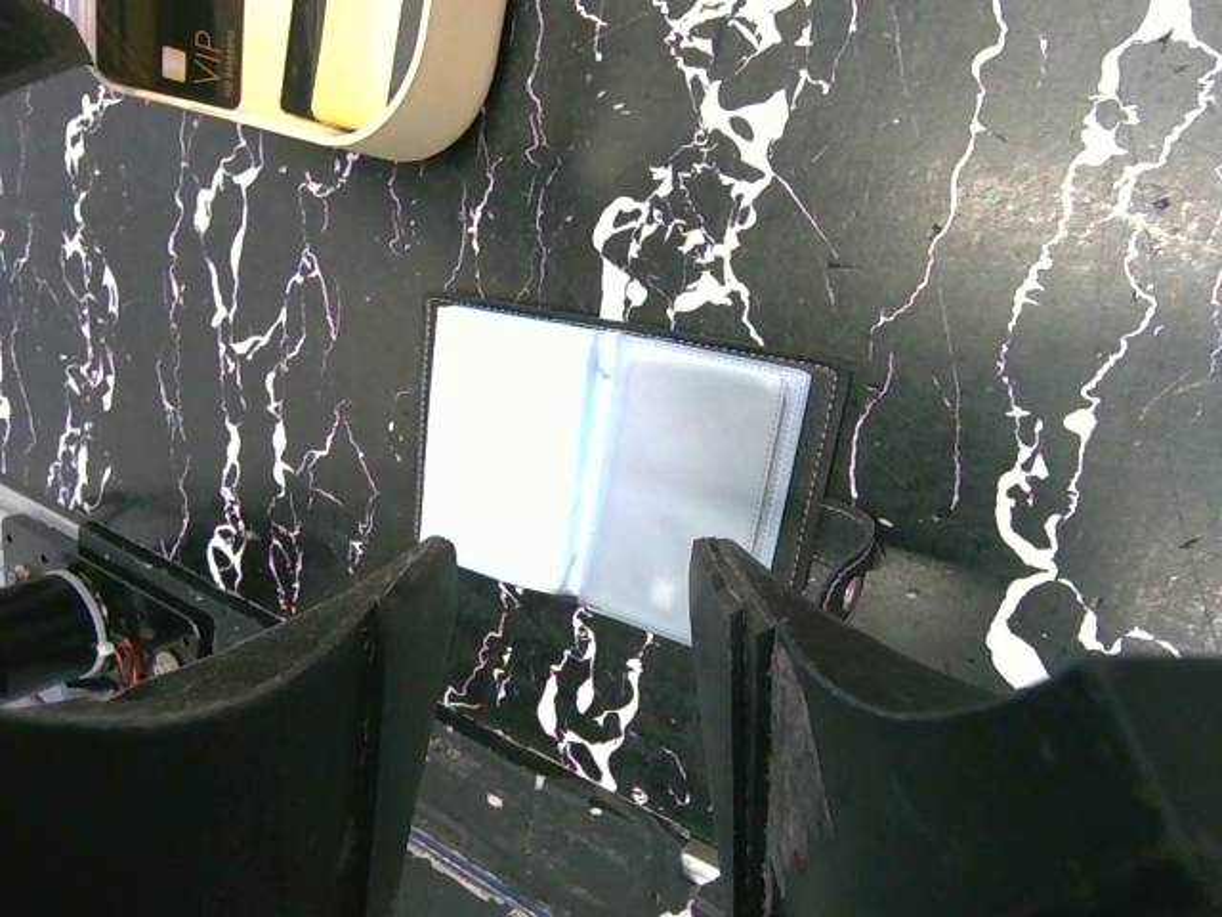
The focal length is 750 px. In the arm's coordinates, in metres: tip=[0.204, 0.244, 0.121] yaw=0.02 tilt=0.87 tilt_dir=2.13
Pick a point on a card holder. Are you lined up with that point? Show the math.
Card holder: at (592, 444)
Going straight down, the gripper lands at: (746, 473)
Error right in the picture ≈ -0.054 m
Error up in the picture ≈ 0.006 m
Picture right, in the arm's axes = (cos(yaw), sin(yaw)) = (cos(0.02), sin(0.02)) = (1.000, 0.020)
Picture up, in the arm's axes = (-sin(yaw), cos(yaw)) = (-0.020, 1.000)
Move = error right × picture right + error up × picture up = -0.054 × (1.000, 0.020) + 0.006 × (-0.020, 1.000) = (-0.054, 0.005) m
Goal = tip + move = (0.204, 0.244) + (-0.054, 0.005) = (0.150, 0.249) m
Length of the move = √((-0.054)² + 0.005²) = 0.054 m
Lined up (within 0.02 m)? 0.054 ≥ 0.02, so no
